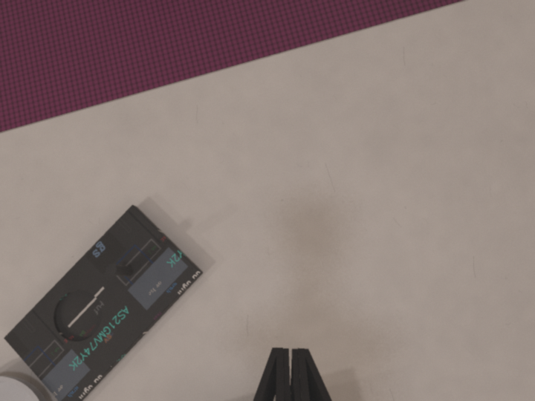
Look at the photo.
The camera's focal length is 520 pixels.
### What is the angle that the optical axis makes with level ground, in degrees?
roughly 78 degrees

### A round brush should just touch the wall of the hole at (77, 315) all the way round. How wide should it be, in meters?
roughly 0.04 metres

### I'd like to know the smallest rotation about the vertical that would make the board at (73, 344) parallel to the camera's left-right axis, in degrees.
roughly 47 degrees

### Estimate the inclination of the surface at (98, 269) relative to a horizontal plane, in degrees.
roughly 0 degrees

